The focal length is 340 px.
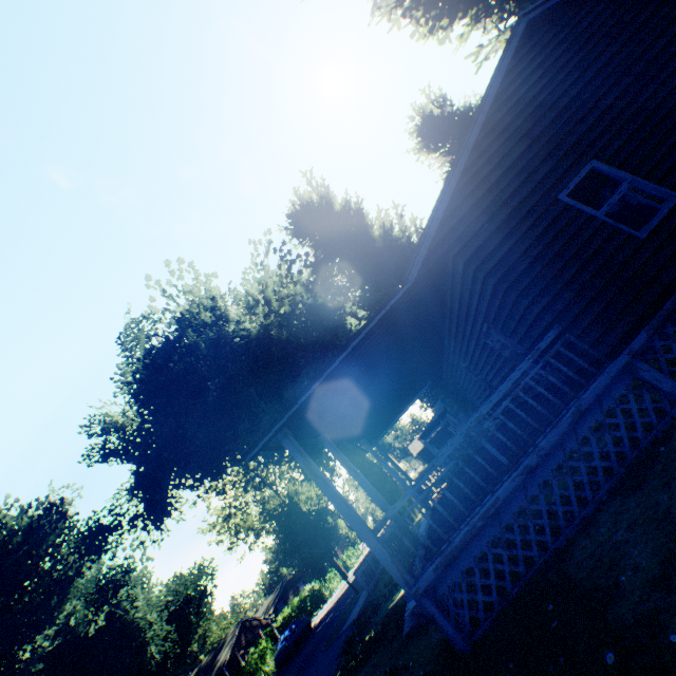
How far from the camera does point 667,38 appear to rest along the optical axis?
270 inches

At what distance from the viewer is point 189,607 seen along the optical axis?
1879 inches

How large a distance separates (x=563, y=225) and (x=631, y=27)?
16.3ft

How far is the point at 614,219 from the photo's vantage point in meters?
15.4

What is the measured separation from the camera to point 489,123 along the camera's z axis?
7.45 meters

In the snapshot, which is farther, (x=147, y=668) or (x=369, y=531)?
(x=147, y=668)

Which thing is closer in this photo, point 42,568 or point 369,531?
point 369,531

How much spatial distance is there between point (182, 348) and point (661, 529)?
28.9 meters

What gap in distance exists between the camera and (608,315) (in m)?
5.67

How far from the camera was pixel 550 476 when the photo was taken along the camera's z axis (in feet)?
17.4

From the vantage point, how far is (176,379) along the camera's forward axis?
23000 mm

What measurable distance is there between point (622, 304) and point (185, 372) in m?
24.9

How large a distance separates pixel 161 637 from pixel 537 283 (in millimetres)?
56843

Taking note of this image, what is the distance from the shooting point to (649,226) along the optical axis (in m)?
5.94

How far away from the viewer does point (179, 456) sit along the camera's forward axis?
1072 inches

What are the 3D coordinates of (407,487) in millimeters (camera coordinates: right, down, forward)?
(2571, 5555, 12562)

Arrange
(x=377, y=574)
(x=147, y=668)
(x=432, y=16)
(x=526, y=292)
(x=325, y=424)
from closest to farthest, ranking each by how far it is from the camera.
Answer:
(x=526, y=292), (x=325, y=424), (x=432, y=16), (x=377, y=574), (x=147, y=668)

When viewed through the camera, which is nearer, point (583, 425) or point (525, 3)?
point (583, 425)

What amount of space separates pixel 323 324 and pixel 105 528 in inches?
954

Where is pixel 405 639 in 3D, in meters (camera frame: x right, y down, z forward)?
(1.53, 6.88, 7.71)

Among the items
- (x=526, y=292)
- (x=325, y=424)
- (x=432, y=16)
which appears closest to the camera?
(x=526, y=292)

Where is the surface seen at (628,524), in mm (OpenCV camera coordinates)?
(3528, 2260, 4098)

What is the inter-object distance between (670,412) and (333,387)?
18.2ft
